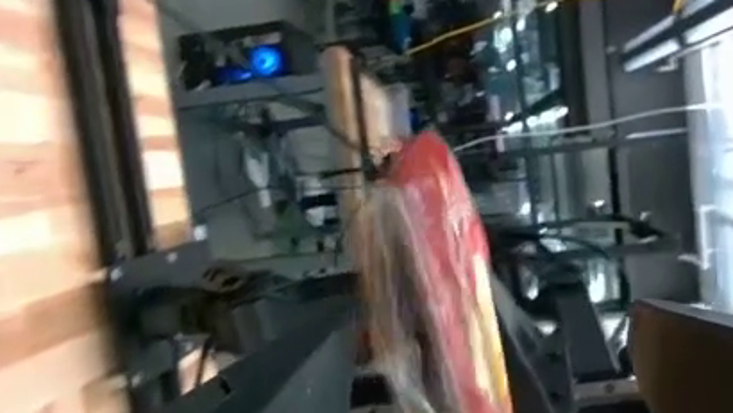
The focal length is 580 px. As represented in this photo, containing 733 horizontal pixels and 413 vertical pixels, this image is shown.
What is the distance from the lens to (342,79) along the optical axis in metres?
1.908

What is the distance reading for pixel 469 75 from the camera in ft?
13.069

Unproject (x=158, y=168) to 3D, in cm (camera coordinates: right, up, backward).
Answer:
(-23.6, 4.2, -70.0)

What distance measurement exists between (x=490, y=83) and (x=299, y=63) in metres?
1.842

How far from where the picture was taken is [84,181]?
59.5 centimetres

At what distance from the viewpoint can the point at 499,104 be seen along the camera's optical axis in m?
3.953

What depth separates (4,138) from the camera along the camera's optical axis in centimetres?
50.9

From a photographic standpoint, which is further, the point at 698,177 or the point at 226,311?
the point at 698,177

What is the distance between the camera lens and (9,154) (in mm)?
511

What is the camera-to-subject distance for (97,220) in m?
0.603

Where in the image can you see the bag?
(437, 313)

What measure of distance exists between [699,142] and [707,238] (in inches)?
26.20

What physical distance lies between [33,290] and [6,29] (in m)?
0.218

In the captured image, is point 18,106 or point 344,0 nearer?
point 18,106

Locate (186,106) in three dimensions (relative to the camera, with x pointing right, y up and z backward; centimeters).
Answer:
(-66.8, 37.6, -230.4)

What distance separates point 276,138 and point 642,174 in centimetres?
248.4

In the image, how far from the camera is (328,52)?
1.924 metres

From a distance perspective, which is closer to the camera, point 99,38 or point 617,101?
point 99,38
